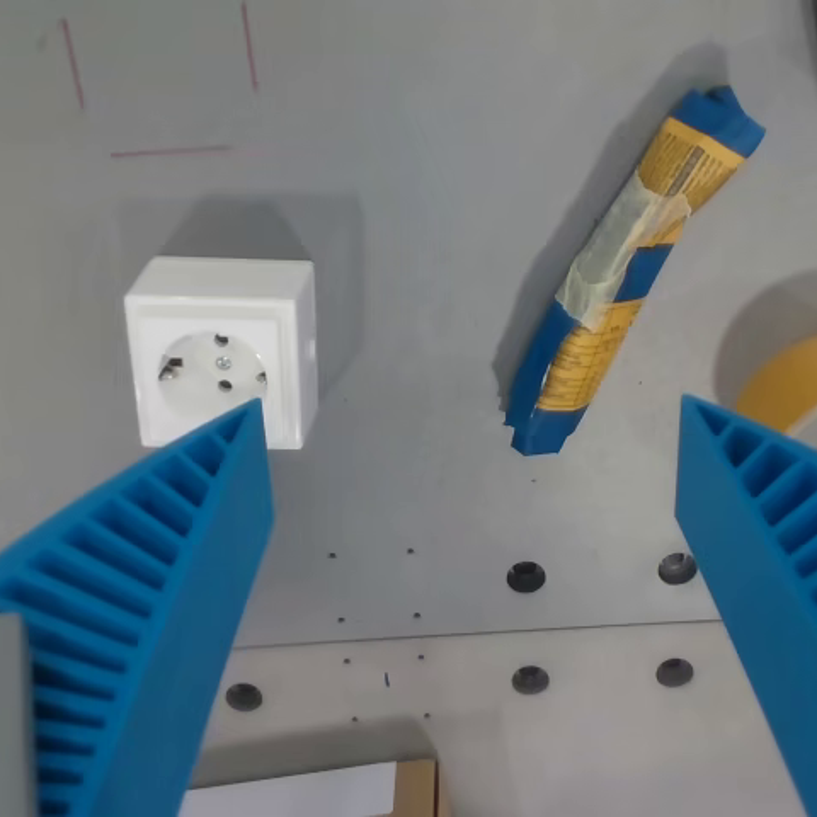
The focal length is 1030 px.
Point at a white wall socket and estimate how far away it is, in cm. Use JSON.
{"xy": [220, 327], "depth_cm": 37.4}
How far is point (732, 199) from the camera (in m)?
0.405
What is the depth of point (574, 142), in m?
0.395
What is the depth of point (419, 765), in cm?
52.3
